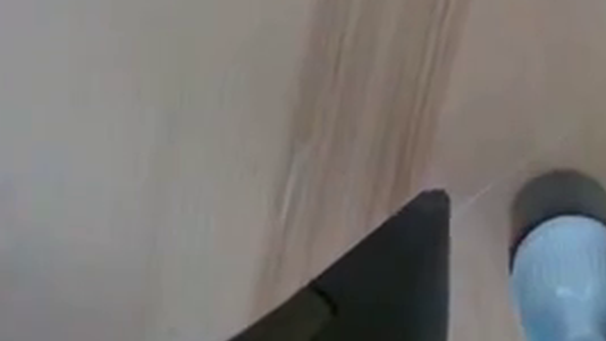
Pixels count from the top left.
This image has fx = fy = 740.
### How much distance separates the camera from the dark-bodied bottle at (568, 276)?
~93mm

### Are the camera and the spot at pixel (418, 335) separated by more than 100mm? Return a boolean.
False

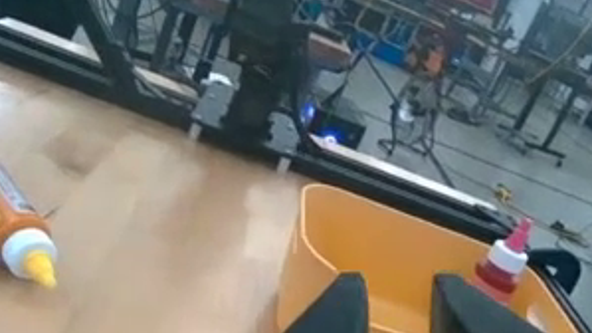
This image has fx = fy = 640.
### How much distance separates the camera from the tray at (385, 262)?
~495mm

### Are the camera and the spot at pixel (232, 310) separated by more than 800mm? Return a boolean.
False

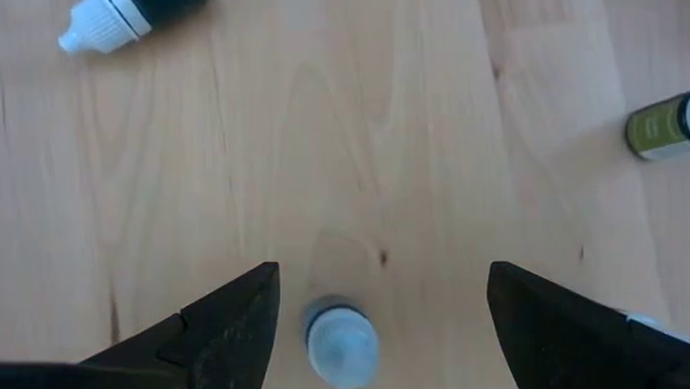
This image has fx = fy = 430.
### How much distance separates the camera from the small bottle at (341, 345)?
~105mm

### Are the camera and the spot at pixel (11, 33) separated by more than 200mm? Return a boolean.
False

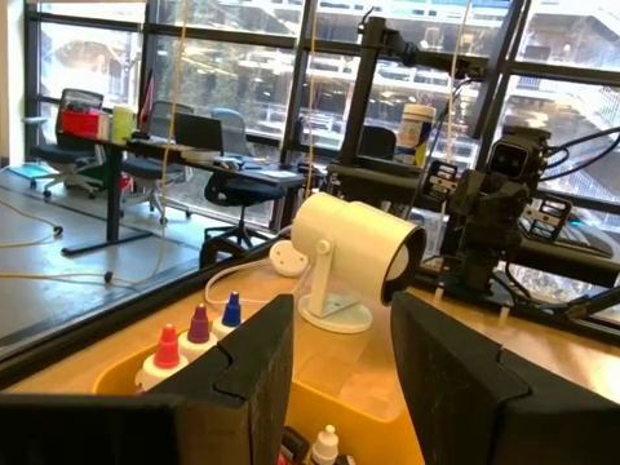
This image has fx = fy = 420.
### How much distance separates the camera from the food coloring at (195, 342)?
~283mm

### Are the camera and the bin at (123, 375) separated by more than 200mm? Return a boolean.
True

